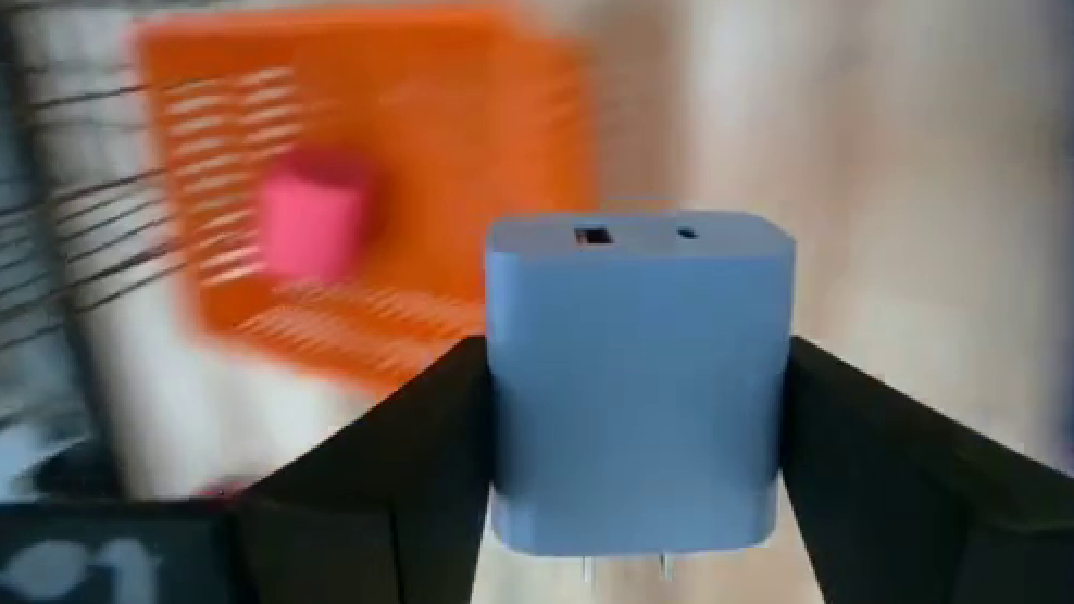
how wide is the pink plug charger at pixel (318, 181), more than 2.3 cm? yes
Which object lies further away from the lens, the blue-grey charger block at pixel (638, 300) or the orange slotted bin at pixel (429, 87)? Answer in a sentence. Comparing the orange slotted bin at pixel (429, 87) and the blue-grey charger block at pixel (638, 300), the more distant object is the orange slotted bin.
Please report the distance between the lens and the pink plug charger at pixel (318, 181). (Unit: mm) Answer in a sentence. The pink plug charger at pixel (318, 181) sits 243 mm from the camera.
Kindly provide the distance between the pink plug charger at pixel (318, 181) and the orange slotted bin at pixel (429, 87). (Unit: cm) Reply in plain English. Straight-line distance, the pink plug charger at pixel (318, 181) to the orange slotted bin at pixel (429, 87): 5.1 cm.
